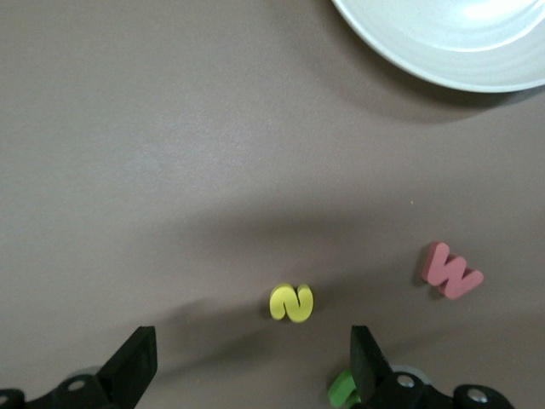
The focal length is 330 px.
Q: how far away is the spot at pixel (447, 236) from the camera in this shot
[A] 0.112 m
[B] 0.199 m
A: [B] 0.199 m
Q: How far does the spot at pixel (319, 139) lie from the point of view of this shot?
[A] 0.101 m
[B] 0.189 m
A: [B] 0.189 m
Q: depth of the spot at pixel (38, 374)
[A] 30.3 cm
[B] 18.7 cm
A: [B] 18.7 cm
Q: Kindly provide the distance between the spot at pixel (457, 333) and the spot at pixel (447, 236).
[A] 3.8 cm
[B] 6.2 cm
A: [B] 6.2 cm
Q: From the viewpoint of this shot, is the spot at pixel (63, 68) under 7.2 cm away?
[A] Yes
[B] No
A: [B] No
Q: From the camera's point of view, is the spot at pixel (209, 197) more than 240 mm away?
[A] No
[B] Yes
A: [A] No
